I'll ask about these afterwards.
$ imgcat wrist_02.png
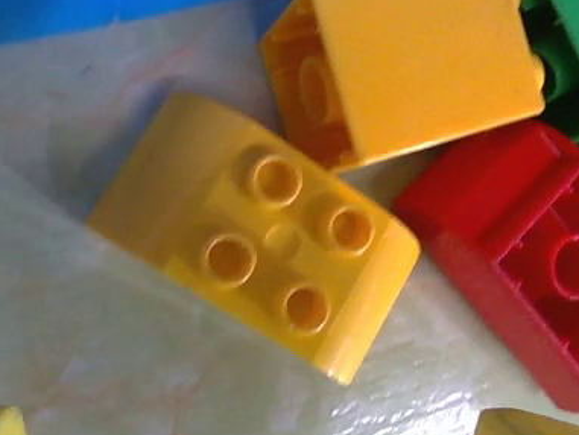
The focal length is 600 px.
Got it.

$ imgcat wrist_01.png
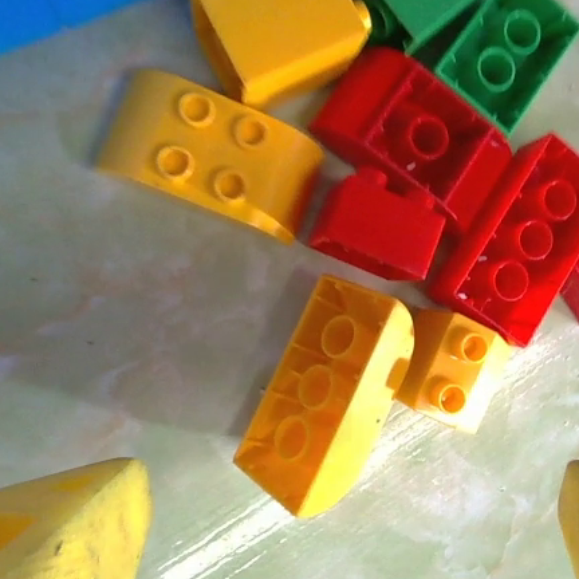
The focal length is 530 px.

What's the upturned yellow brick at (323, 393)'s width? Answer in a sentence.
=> Measured across, the upturned yellow brick at (323, 393) comes to 36 millimetres.
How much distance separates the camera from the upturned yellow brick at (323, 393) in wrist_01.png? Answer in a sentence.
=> The range from the camera to the upturned yellow brick at (323, 393) in wrist_01.png is 150 millimetres.
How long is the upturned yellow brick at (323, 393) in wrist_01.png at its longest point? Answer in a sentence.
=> The longest measurement of the upturned yellow brick at (323, 393) in wrist_01.png is around 63 millimetres.
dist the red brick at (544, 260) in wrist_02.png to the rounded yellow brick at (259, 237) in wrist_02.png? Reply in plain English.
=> Straight-line distance, the red brick at (544, 260) in wrist_02.png to the rounded yellow brick at (259, 237) in wrist_02.png: 60 millimetres.
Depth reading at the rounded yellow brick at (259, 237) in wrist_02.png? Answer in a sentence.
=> The camera sees the rounded yellow brick at (259, 237) in wrist_02.png at a depth of 105 millimetres.
